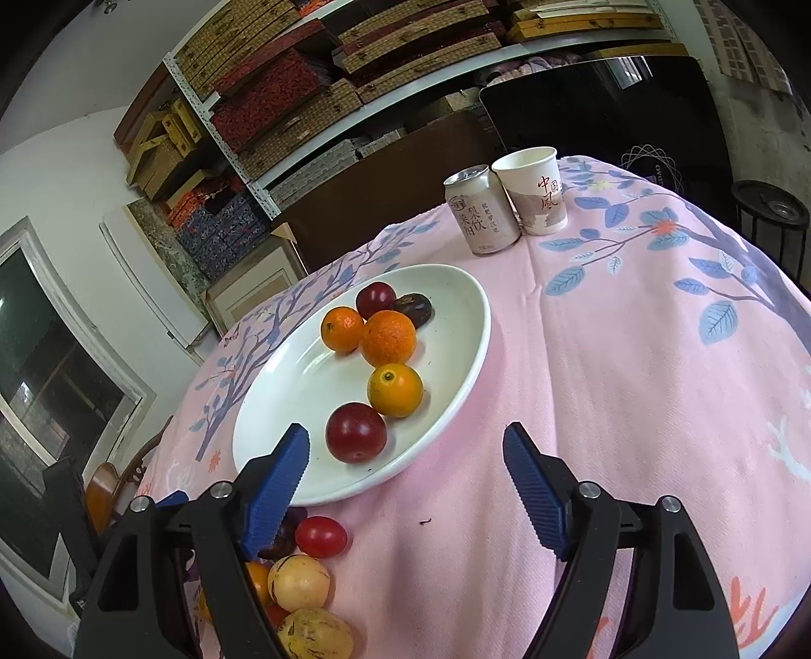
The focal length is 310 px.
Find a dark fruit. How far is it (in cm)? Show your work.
Location: (356, 429)
Endpoints: (325, 435), (386, 429)
Span in the image = √((386 - 325)² + (435 - 429)²) = 61 px
Physical span ≈ 3.9 cm
Distance from the camera = focal length × physical span / span in the image = 310 × 3.9 / 61 = 19.8 cm
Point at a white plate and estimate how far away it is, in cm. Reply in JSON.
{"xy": [305, 380], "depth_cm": 31.7}
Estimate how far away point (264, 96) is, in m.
0.730
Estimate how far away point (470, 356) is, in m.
0.208
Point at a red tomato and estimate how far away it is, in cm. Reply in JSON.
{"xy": [319, 536], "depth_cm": 15.2}
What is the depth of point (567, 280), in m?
0.226
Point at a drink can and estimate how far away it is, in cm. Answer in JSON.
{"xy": [477, 199], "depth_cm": 28.8}
